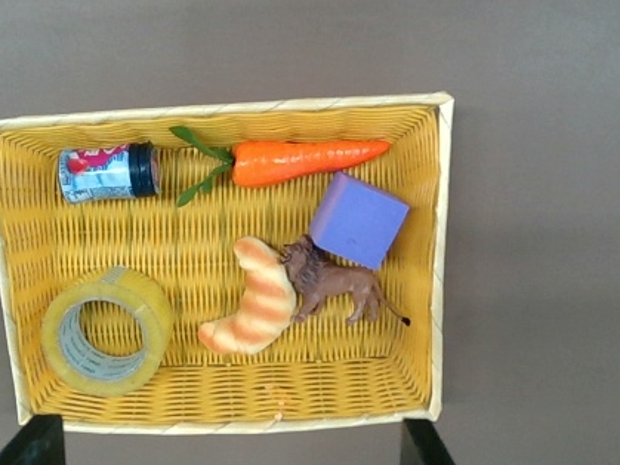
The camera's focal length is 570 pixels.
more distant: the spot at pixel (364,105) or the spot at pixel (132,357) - the spot at pixel (132,357)
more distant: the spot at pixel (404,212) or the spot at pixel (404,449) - the spot at pixel (404,212)
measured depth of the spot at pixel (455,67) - 52.0cm
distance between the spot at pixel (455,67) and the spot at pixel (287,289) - 25.1cm
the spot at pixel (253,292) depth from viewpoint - 52.6cm
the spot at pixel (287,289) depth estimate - 52.3cm
